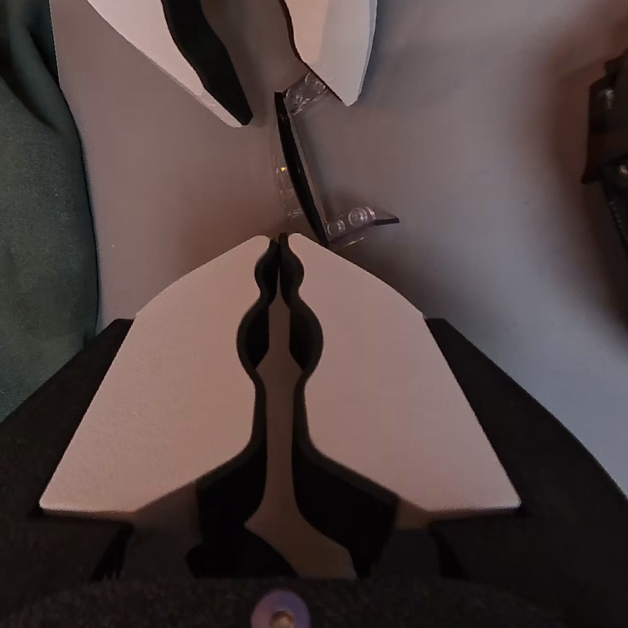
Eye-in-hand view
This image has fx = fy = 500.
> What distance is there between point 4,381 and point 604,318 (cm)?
Estimated: 26 cm.
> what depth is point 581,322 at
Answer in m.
Looks like 0.12 m.
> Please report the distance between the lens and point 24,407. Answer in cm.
8 cm or so.
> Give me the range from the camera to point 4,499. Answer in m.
It's roughly 0.06 m from the lens.
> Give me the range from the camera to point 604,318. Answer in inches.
About 4 in.
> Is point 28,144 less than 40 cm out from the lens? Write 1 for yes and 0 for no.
1
